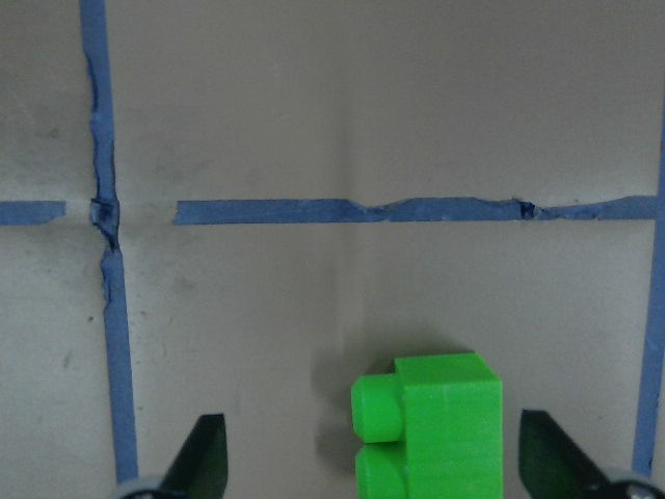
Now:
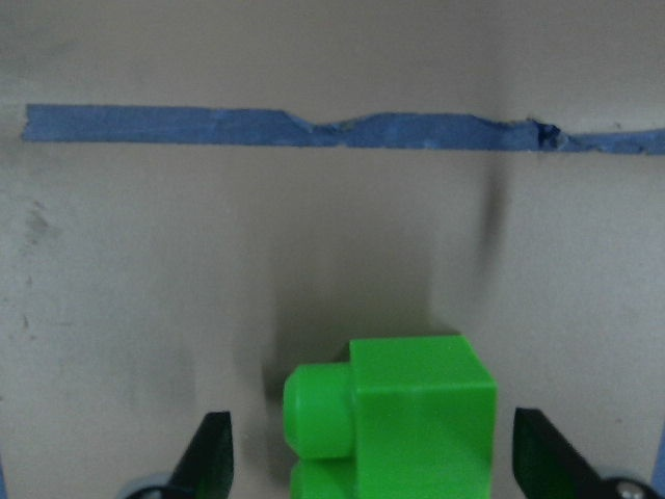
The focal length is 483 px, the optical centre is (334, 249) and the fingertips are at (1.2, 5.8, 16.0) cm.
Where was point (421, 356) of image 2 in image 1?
[447, 367]
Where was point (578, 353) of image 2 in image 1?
[563, 365]
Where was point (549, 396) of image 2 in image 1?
[544, 398]
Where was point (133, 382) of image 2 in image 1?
[238, 393]
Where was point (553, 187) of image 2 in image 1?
[534, 244]
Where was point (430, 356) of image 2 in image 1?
[454, 366]
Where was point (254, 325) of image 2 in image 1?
[325, 349]
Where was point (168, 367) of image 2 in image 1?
[264, 382]
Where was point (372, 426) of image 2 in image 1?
[416, 416]
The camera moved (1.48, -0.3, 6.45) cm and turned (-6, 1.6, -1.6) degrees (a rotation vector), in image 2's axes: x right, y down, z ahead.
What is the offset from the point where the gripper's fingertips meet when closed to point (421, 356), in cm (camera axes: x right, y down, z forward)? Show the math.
Match in image 1: (447, 367)
Lens distortion: small
With the camera's turn undone = (447, 367) rotated by (6, -1.6, 1.6) degrees = (428, 317)
Disparity in y = 317 - 356 = -39 px
Pixels from centre = 317 - 249 = 68 px
Depth = (focal length * move down - pixels from centre * move ahead) / disparity = (483 * (-0.3) - 68 * 6.45) / (-39) = (-144.9 - 438.6) / (-39) = -583.5 / (-39) = 15.0 cm
Right of the camera = (x - centre x) * depth / focal length = (421 - 334) * 15.0 / 483 = 2.7 cm
Down from the camera = (y - centre y) * depth / focal length = (356 - 249) * 15.0 / 483 = 3.3 cm
Offset = (right, down, depth) - fingertips = (2.7, 3.3, 15.0) - (1.2, 5.8, 16.0) = (1.5, -2.5, -1.0) cm
Between the fingers? no
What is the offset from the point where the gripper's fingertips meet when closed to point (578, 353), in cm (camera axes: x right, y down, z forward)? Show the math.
Match in image 1: (563, 365)
Lens distortion: small
With the camera's turn undone = (563, 365) rotated by (6, -1.6, 1.6) degrees = (540, 317)
Disparity in x = 540 - 578 = -38 px
Pixels from centre = 540 - 334 = 206 px
Depth = (focal length * move right - pixels from centre * move ahead) / disparity = (483 * 1.48 - 206 * 6.45) / (-38) = (714.84 - 1328.7) / (-38) = -613.86 / (-38) = 16.2 cm
Right of the camera = (x - centre x) * depth / focal length = (578 - 334) * 16.2 / 483 = 8.2 cm
Down from the camera = (y - centre y) * depth / focal length = (353 - 249) * 16.2 / 483 = 3.5 cm
Offset = (right, down, depth) - fingertips = (8.2, 3.5, 16.2) - (1.2, 5.8, 16.0) = (7.0, -2.3, 0.2) cm
Between the fingers? no
